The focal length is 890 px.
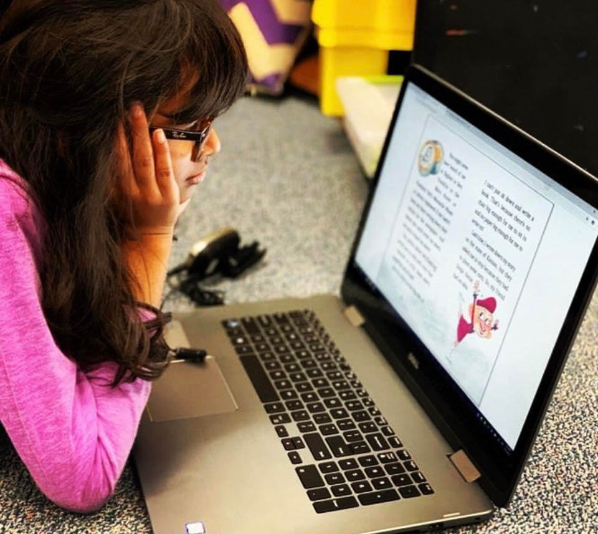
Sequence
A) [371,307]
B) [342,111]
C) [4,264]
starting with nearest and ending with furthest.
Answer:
[4,264] < [371,307] < [342,111]

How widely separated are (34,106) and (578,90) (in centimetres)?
57

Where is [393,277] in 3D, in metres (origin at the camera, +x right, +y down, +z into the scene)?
(0.10, 0.01, 0.93)

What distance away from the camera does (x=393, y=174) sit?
3.13 feet

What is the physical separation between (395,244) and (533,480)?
0.96ft

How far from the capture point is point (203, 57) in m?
0.68

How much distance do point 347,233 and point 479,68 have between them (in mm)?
271

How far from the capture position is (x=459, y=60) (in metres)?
1.08

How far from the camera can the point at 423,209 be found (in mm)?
886

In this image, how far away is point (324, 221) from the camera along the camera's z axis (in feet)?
3.93

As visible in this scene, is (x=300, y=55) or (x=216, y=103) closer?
(x=216, y=103)

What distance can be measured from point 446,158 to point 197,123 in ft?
0.87

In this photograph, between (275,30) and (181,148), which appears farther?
(275,30)

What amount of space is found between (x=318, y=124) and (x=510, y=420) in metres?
0.83

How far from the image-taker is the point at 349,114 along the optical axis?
3.99 ft

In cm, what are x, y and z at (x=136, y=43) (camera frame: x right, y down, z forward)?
(-12, -16, 64)

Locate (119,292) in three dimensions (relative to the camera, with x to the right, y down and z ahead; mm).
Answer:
(-146, 21, 724)

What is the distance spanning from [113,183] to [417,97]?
361 millimetres

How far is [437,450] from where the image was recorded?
30.6 inches

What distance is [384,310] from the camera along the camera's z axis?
939 millimetres

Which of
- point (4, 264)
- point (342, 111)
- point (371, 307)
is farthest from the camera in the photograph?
point (342, 111)

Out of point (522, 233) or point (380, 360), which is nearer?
point (522, 233)

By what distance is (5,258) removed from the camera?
24.6 inches
